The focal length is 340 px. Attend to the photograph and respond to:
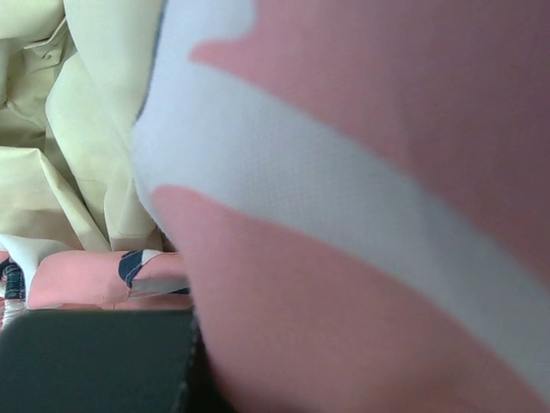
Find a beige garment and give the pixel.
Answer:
(77, 129)

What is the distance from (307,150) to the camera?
0.259ft
